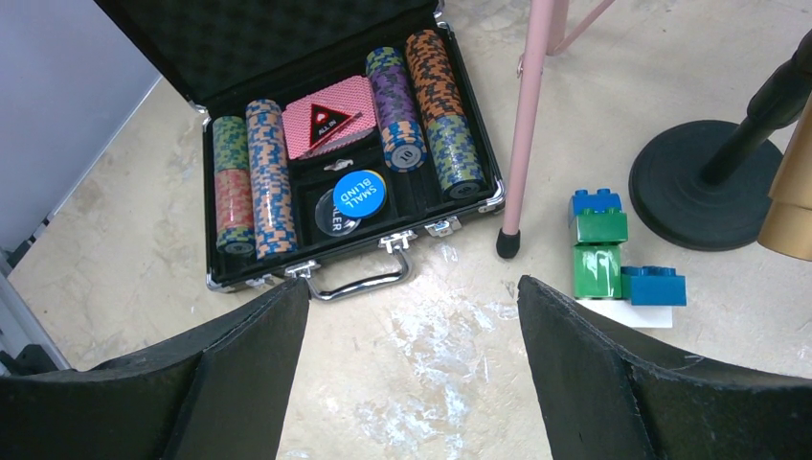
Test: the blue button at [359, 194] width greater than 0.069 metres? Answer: No
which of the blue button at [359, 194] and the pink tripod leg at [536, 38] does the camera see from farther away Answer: blue button
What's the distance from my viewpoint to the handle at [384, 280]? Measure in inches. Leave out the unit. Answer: 15.0
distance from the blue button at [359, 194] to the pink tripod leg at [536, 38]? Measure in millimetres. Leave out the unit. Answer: 211
